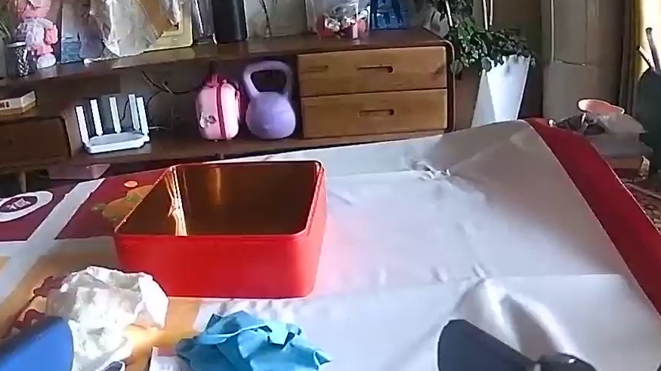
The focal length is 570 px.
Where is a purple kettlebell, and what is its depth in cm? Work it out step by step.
Location: (268, 111)
Edges: (266, 60), (272, 139)
Apparent size = √((272 − 266)² + (139 − 60)²) = 79 px
Actual size ≈ 26.7 cm
Distance = focal length × actual size / apparent size = 570 × 26.7 / 79 = 192.6 cm
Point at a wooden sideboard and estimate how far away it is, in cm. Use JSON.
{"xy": [385, 84], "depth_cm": 179.7}
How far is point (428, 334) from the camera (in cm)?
41.2
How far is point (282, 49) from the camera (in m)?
1.82
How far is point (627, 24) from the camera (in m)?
1.48
